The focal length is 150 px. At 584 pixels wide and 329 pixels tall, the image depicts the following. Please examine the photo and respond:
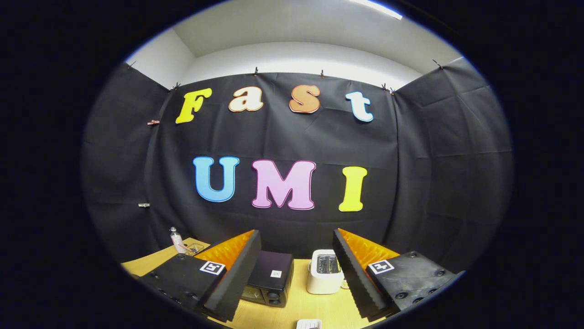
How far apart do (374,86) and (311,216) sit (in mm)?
1223

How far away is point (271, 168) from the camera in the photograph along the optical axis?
0.833 metres

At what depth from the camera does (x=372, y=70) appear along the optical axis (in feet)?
3.079

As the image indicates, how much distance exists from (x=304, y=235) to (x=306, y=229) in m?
0.048

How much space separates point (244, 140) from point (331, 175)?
1.853ft

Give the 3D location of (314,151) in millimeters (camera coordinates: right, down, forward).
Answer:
(100, -122, 847)

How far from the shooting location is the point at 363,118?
877 millimetres

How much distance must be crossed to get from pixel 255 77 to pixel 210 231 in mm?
1269

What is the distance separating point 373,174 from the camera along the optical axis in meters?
0.854

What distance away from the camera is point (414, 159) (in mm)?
760

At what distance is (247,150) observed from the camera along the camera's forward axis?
83.4 centimetres

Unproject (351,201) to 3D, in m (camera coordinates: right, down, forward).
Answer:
(0.329, 0.211, 0.838)

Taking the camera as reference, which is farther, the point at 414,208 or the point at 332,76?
the point at 332,76

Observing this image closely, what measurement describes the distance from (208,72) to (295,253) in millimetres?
1768

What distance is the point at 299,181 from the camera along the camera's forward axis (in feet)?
2.738

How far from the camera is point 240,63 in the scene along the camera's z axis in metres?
0.881

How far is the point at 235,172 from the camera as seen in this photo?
0.825 meters

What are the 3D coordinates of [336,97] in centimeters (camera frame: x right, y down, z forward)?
(26.6, -56.5, 87.6)

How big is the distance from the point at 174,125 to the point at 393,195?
5.557 feet
